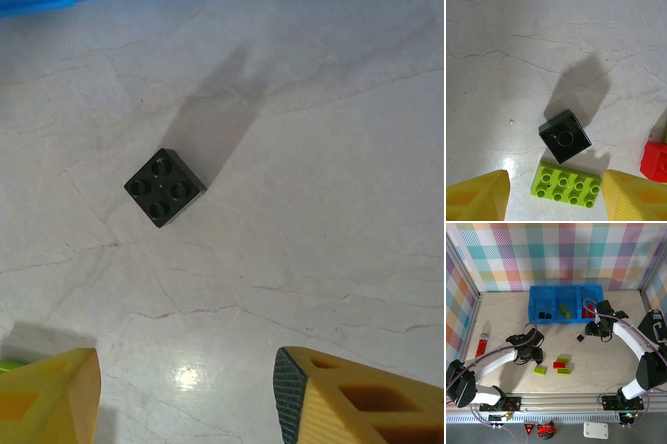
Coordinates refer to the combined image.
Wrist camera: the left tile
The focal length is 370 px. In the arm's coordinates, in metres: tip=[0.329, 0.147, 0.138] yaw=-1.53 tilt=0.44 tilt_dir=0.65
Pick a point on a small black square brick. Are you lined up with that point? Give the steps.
Small black square brick: at (165, 187)
Going straight down, the gripper lands at: (243, 266)
Error right in the image ≈ -0.040 m
Error up in the image ≈ 0.046 m
Image right, in the arm's axes = (cos(yaw), sin(yaw)) = (cos(-1.53), sin(-1.53)) = (0.041, -0.999)
Image up, in the arm's axes = (-sin(yaw), cos(yaw)) = (0.999, 0.041)
Move = error right × image right + error up × image up = -0.040 × (0.041, -0.999) + 0.046 × (0.999, 0.041) = (0.044, 0.042) m
Target = tip + move = (0.329, 0.147) + (0.044, 0.042) = (0.373, 0.189) m
Distance to move = √(0.044² + 0.042²) = 0.061 m
Lined up (within 0.02 m)? 0.061 ≥ 0.02, so no
